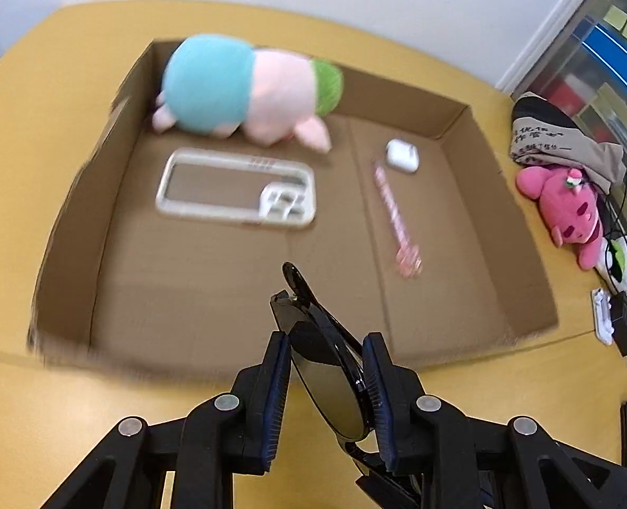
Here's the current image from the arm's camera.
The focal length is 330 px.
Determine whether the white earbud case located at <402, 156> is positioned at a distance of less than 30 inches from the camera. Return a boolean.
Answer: True
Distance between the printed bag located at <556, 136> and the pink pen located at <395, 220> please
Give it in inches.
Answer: 19.9
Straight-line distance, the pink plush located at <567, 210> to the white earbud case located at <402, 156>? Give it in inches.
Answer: 12.9
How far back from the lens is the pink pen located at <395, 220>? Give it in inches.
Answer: 13.3
